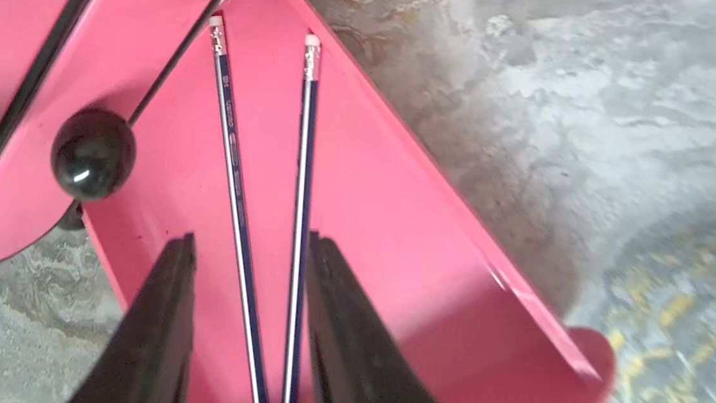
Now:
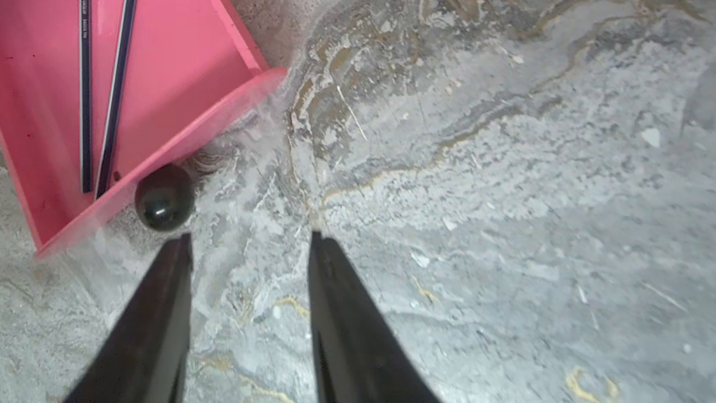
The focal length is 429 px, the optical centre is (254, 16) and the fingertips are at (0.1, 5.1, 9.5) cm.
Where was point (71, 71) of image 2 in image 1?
[226, 266]
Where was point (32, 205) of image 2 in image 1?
out of view
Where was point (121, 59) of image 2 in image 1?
[301, 263]
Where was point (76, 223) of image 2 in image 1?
out of view
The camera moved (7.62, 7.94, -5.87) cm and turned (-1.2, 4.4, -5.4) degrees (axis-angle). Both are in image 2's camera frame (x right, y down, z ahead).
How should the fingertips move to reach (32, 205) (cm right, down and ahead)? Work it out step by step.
In image 1: out of view, so can't triangulate
Estimated depth ≈ 25.1 cm
Right of the camera ≈ -12.9 cm
Down from the camera ≈ 10.3 cm
From the fingertips = (right, down, depth) − fingertips = (-12.9, 10.3, 25.1) − (0.1, 5.1, 9.5) = (-13.0, 5.2, 15.6) cm
Between the fingers? no
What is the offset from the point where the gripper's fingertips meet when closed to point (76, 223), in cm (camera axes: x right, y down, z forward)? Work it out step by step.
In image 1: out of view, so can't triangulate
Estimated depth ≈ 22.8 cm
Right of the camera ≈ -9.4 cm
Down from the camera ≈ 10.2 cm
From the fingertips = (right, down, depth) − fingertips = (-9.4, 10.2, 22.8) − (0.1, 5.1, 9.5) = (-9.5, 5.1, 13.3) cm
Between the fingers? no
